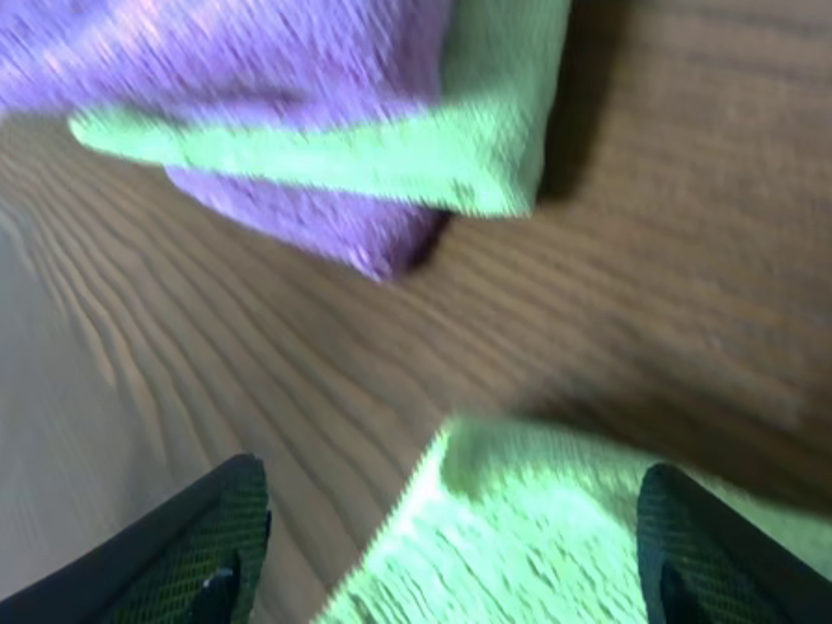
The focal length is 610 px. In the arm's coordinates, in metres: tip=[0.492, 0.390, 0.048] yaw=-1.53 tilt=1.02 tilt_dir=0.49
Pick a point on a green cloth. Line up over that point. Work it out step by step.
Green cloth: at (505, 542)
Going straight down, the gripper lands at: (573, 524)
Gap right in the picture ≈ -0.017 m
Gap up in the picture ≈ -0.002 m
Picture right, in the arm's axes = (cos(yaw), sin(yaw)) = (cos(-1.53), sin(-1.53)) = (0.041, -0.999)
Picture up, in the arm's axes = (-sin(yaw), cos(yaw)) = (0.999, 0.041)
Move = gap right × picture right + gap up × picture up = -0.017 × (0.041, -0.999) + (-0.002) × (0.999, 0.041) = (-0.003, 0.017) m
Goal = tip + move = (0.492, 0.390) + (-0.003, 0.017) = (0.489, 0.407) m
Length of the move = √((-0.003)² + 0.017²) = 0.017 m
Lined up before moving (within 0.02 m)? 0.017 < 0.02, so yes
